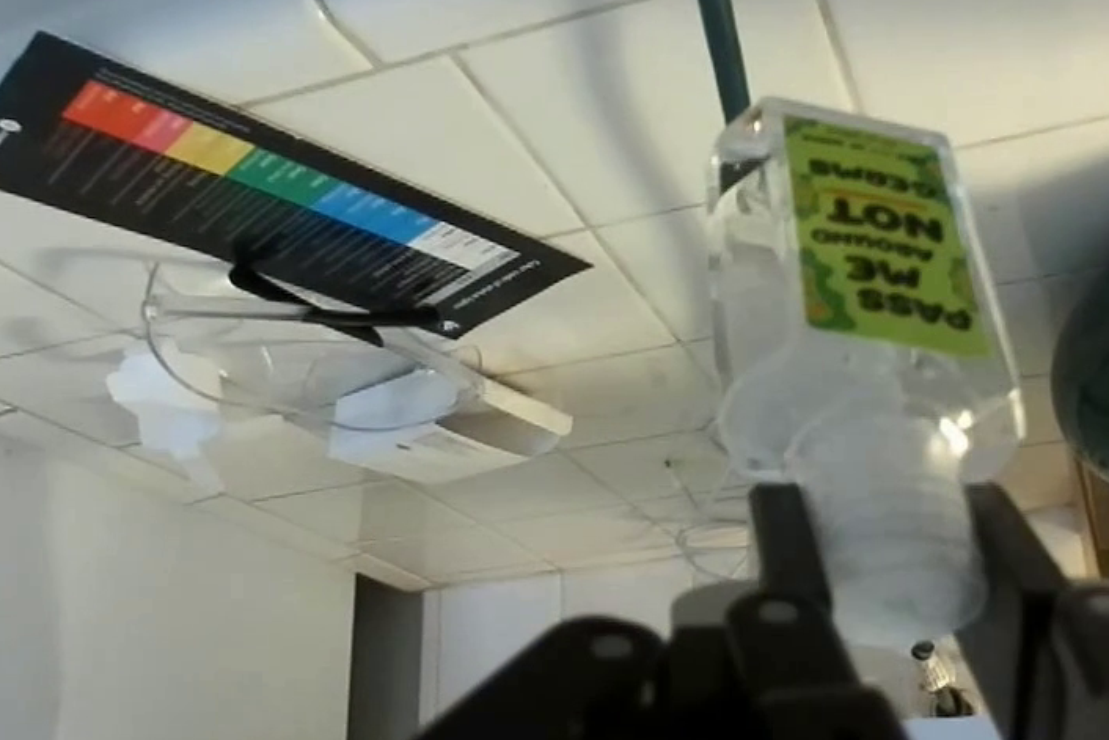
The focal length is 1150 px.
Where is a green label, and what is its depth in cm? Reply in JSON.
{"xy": [877, 219], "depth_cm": 18.4}
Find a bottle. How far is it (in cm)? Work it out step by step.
Location: (869, 407)
Edges: (723, 379), (1012, 363)
Apparent size = sqrt((1012 - 723)^2 + (379 - 363)^2) = 289 px
Real size: about 4.3 cm
Distance from the camera = focal length * real size / apparent size = 1150 * 4.3 / 289 = 17.1 cm
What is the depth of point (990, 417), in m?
0.170
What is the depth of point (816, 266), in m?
0.174
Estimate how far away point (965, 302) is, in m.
0.177
